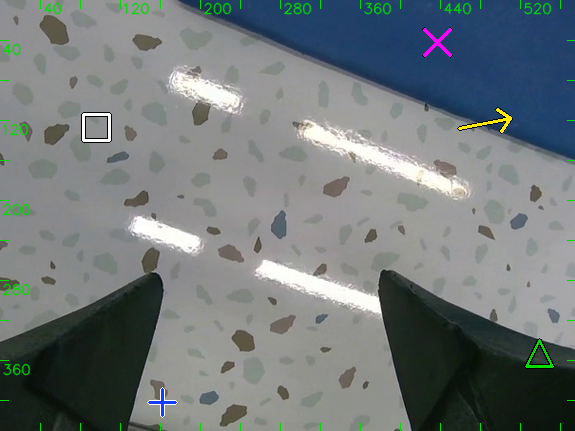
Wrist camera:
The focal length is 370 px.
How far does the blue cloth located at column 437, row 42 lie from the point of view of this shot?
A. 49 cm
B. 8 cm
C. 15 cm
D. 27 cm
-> D
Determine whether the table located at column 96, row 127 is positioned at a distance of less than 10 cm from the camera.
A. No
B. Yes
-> A
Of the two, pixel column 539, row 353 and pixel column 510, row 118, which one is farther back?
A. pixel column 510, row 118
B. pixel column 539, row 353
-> A
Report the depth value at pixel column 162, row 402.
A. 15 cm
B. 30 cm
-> B
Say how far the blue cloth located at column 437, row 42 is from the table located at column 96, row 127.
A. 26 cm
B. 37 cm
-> A
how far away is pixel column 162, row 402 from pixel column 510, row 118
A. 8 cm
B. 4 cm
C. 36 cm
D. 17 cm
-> C
